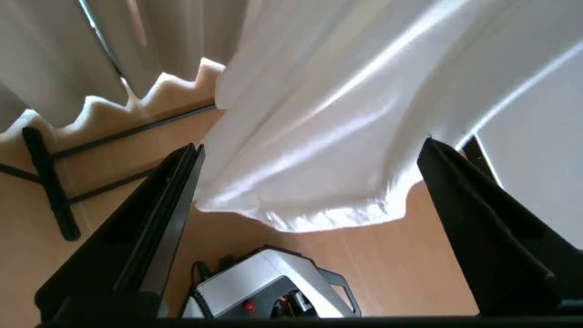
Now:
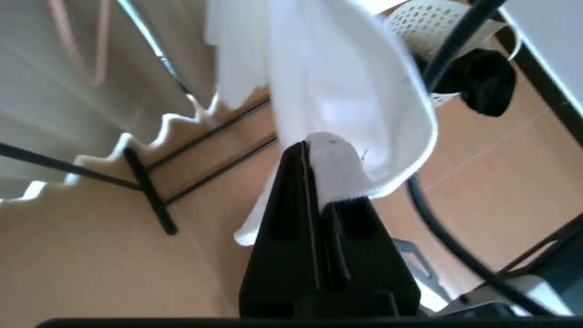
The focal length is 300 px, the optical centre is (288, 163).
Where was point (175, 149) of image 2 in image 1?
[94, 140]
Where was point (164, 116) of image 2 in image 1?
[87, 97]
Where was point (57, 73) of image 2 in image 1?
out of view
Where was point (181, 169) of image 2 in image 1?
[98, 164]
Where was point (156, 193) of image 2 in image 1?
[59, 188]
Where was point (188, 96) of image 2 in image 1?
[121, 79]
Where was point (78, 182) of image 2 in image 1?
out of view
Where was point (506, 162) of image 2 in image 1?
[432, 203]
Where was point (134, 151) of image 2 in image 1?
[39, 133]
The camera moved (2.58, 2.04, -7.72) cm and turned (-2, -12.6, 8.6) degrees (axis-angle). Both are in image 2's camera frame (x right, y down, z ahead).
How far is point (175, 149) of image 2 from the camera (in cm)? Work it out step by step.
Match in image 1: (94, 140)
Lens distortion: small
Corrected for the turn = (94, 140) rotated by (2, 12.6, -8.6) degrees = (175, 154)
Shift in y = 154 - 149 = 5 px, too small to triangulate
Depth ≈ 124.5 cm
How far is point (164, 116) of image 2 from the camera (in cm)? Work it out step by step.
Match in image 1: (87, 97)
Lens distortion: small
Corrected for the turn = (87, 97) rotated by (2, 12.6, -8.6) degrees = (163, 117)
Shift in x = 163 - 164 = -1 px, too small to triangulate
Depth ≈ 125.1 cm
